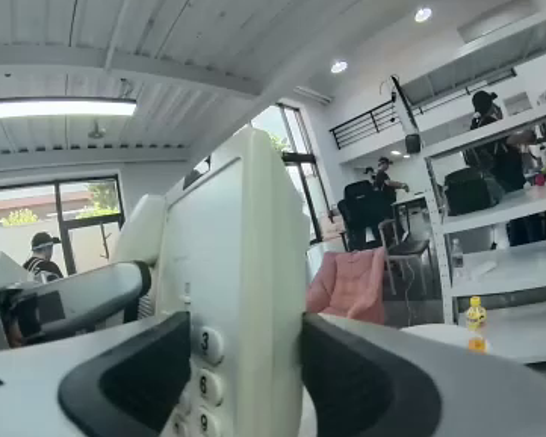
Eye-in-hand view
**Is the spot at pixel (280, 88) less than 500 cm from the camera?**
Yes.

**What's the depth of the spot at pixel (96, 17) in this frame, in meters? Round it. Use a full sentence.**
Measured from the camera, the spot at pixel (96, 17) is 0.92 m away.

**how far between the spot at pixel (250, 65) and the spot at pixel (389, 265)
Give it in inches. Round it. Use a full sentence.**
A string stretched from the spot at pixel (250, 65) to the spot at pixel (389, 265) would measure 96 in.

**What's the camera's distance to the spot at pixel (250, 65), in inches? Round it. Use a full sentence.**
From the lens, the spot at pixel (250, 65) is about 82 in away.

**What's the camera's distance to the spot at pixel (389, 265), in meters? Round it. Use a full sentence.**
The spot at pixel (389, 265) appears at a camera distance of 2.09 m.

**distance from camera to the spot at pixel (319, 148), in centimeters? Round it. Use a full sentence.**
The spot at pixel (319, 148) is at a depth of 711 cm.

